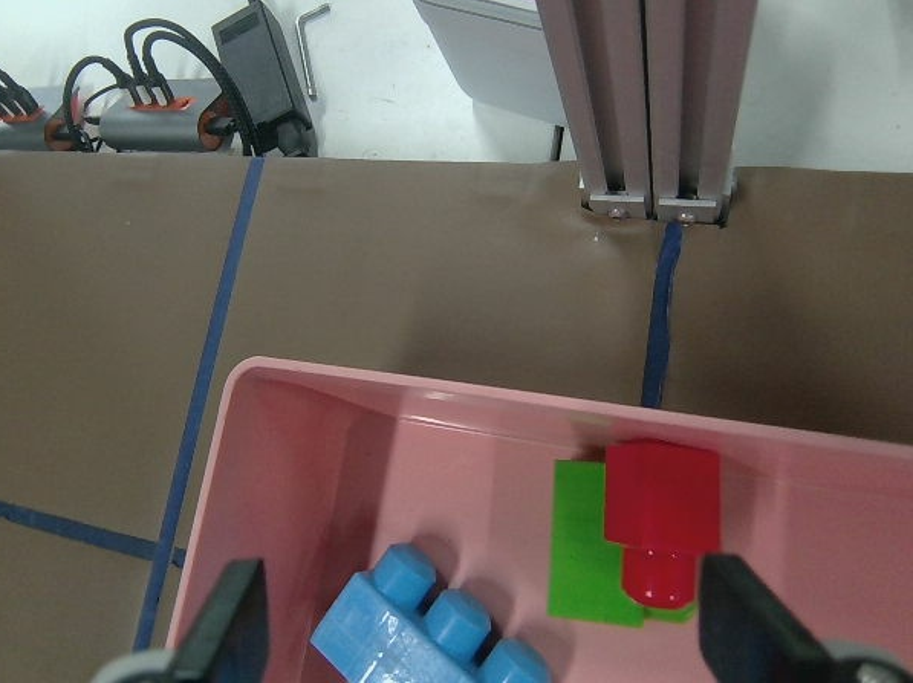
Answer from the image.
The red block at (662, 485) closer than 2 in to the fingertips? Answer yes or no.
No
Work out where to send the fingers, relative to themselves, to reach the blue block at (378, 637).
1.3 in left, 3.9 in down, 5.8 in forward
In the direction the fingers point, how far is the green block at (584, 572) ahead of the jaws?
5.1 in
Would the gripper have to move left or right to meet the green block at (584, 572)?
Right
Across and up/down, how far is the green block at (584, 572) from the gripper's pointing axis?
2.1 in right, 2.4 in down
